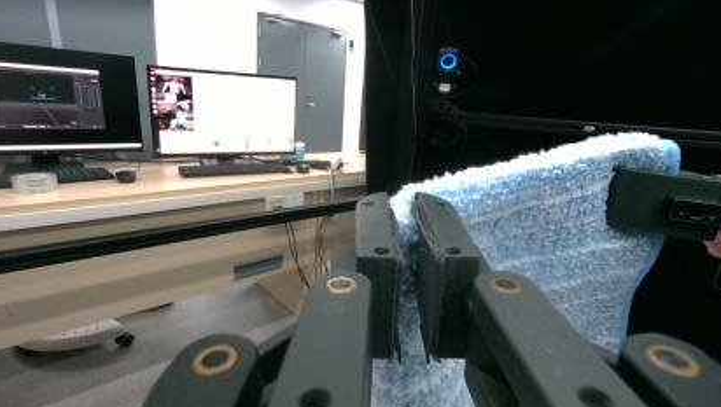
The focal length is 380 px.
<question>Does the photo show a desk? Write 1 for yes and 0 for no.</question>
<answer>1</answer>
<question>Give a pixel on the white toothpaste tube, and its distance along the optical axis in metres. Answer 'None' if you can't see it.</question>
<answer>None</answer>
